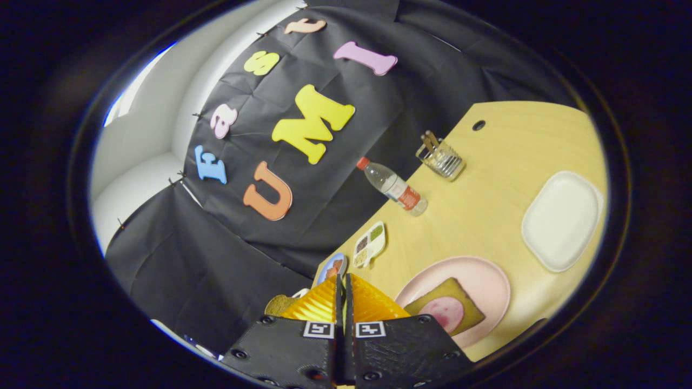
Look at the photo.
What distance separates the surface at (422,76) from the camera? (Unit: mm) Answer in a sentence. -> It's about 582 millimeters away.
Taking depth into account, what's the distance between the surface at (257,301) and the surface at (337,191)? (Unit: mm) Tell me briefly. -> Just about 884 millimeters.
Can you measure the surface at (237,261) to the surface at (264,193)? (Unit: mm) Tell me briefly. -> 516 millimeters
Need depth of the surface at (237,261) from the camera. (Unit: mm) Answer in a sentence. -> The depth is 814 millimeters.
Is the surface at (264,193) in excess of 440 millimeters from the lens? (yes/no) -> yes
